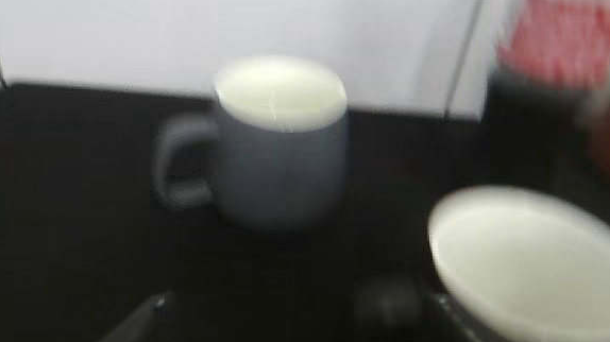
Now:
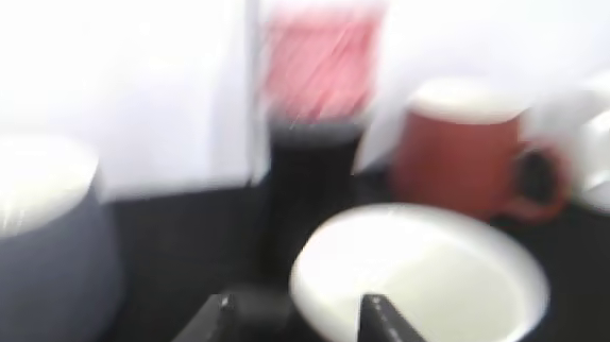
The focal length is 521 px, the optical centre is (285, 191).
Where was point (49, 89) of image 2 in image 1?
[297, 3]
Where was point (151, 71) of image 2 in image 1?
out of view
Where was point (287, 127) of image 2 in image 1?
[521, 79]
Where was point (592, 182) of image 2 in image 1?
out of view
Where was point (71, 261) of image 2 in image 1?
[319, 155]
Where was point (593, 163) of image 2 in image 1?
out of view
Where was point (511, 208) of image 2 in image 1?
out of view
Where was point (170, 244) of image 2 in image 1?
[369, 157]
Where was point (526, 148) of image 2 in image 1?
out of view
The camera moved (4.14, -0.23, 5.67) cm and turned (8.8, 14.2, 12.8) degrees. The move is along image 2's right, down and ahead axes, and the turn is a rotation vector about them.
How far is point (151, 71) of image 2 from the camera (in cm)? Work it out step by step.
Same point in image 1: out of view, so can't triangulate
Depth ≈ 37.1 cm
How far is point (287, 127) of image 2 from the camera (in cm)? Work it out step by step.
Same point in image 1: (521, 79)
Lens distortion: small
Without the rotation = (521, 79) rotated by (-8.8, -14.2, -12.8) degrees = (357, 134)
Disparity in x = 357 - 287 = 70 px
Pixels from centre = 357 - 285 = 72 px
Depth = (focal length * move right - pixels from centre * move ahead) / disparity = (521 * 4.14 - 72 * 5.67) / 70 = (2156.94 - 408.24) / 70 = 1748.7 / 70 = 25.0 cm
